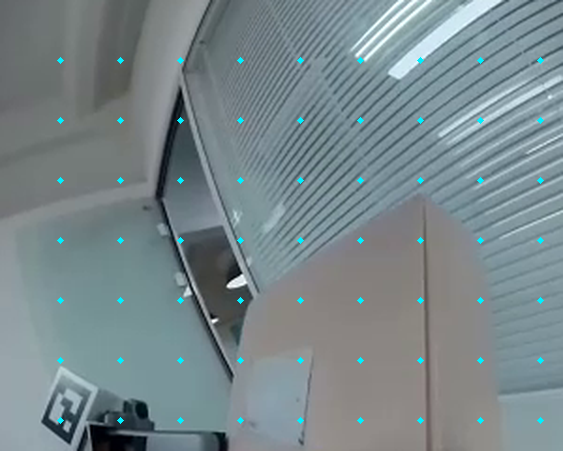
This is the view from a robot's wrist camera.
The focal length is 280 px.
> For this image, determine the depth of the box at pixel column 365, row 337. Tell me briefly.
Approximately 0.101 metres.
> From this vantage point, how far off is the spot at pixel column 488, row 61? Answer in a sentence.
I'd say 0.338 metres.
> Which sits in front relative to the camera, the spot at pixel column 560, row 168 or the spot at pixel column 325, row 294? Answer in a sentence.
The closer one is the spot at pixel column 325, row 294.
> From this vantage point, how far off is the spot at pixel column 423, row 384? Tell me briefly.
0.074 metres from the camera.
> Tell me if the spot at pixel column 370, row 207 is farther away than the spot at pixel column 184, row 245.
No
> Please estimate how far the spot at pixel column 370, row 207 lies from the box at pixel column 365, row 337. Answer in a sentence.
I get 0.475 metres.
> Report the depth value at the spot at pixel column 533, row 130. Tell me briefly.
About 0.289 metres from the camera.
